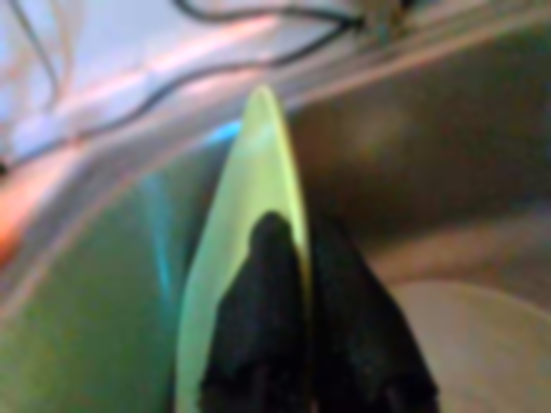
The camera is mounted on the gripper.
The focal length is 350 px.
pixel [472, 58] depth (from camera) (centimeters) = 22
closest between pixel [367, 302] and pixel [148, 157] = pixel [367, 302]
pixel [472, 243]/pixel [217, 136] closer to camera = pixel [217, 136]
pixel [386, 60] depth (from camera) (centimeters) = 23
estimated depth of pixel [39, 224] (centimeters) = 22
